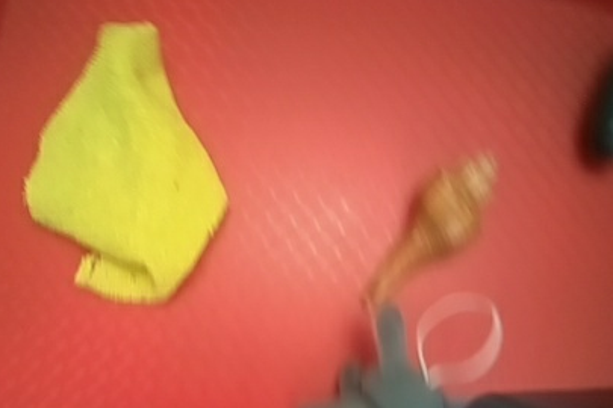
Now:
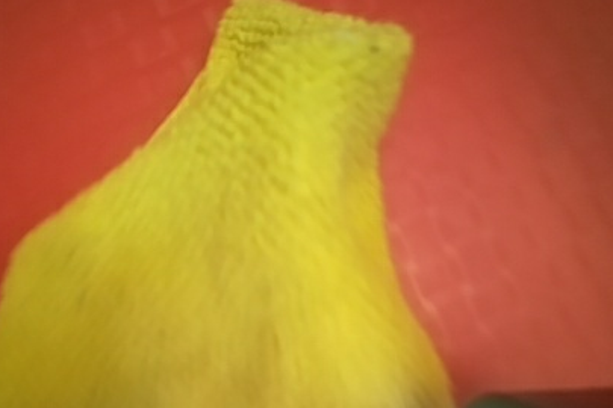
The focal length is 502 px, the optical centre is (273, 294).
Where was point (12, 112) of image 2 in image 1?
[30, 90]
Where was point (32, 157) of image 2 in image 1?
[41, 106]
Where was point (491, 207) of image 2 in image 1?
[222, 85]
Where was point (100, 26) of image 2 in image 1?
[58, 51]
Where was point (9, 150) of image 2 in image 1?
[32, 105]
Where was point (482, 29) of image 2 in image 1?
[207, 18]
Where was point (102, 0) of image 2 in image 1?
[57, 41]
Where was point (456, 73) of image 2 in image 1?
[199, 37]
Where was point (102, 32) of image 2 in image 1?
[59, 53]
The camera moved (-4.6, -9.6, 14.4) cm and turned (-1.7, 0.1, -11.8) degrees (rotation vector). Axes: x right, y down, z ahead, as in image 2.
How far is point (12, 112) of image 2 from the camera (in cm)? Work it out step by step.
In image 1: (30, 90)
Lens distortion: too large to triangulate
Estimated depth: about 9.8 cm
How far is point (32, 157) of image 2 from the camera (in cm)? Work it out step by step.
In image 1: (41, 106)
Lens distortion: too large to triangulate
Estimated depth: about 9.8 cm
